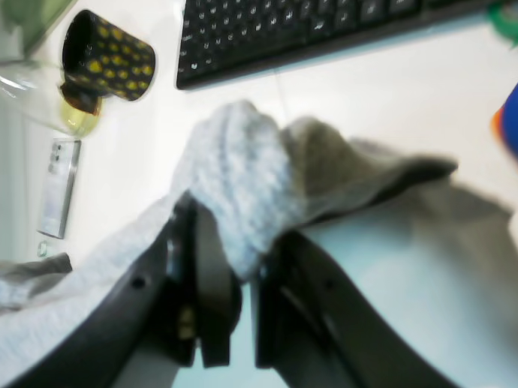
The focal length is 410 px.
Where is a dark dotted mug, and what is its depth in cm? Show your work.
Position in the image: (108, 58)
Endpoints: (89, 91), (123, 32)
Apparent span = √((123 − 89)² + (91 − 32)²) = 68 px
True span ≈ 8.6 cm
Depth = focal length × true span ÷ apparent span = 410 × 8.6 ÷ 68 = 51.9 cm
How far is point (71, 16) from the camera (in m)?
0.706
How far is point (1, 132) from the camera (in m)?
0.748
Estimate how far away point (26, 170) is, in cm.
77.5
